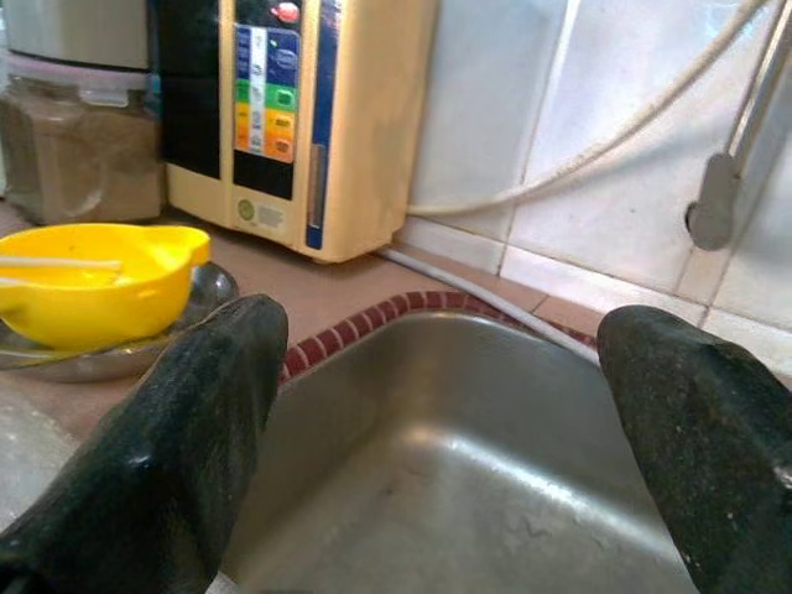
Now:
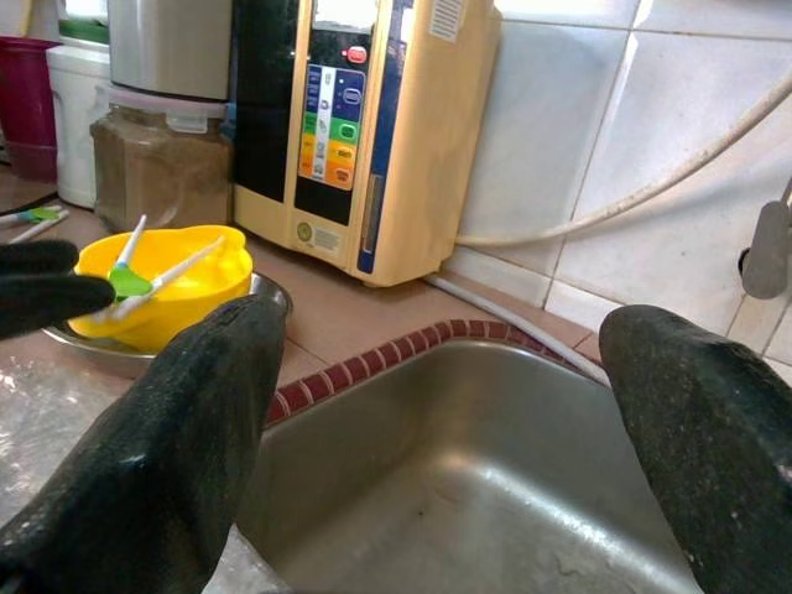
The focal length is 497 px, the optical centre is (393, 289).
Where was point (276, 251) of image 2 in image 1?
[216, 232]
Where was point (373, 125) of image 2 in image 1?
[311, 91]
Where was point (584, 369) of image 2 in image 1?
[543, 332]
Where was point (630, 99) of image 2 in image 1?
[574, 56]
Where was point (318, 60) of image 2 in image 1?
[246, 20]
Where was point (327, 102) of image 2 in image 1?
[259, 66]
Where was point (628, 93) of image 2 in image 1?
[572, 49]
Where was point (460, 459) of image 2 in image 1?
[425, 432]
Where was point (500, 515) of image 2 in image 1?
[468, 484]
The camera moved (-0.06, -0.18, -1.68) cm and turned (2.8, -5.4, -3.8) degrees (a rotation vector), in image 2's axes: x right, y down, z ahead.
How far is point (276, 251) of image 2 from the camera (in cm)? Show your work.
Match in image 1: (216, 232)
Lens distortion: small
Without the rotation = (216, 232) rotated by (-2.8, 5.4, 3.8) degrees = (271, 248)
Disparity in x = 271 − 276 = -5 px, too small to triangulate
Depth ≈ 52.8 cm
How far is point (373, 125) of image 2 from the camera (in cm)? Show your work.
Match in image 1: (311, 91)
Lens distortion: small
Without the rotation = (311, 91) rotated by (-2.8, 5.4, 3.8) degrees = (372, 117)
Disparity in y = 117 − 125 = -8 px, too small to triangulate
Depth ≈ 40.6 cm
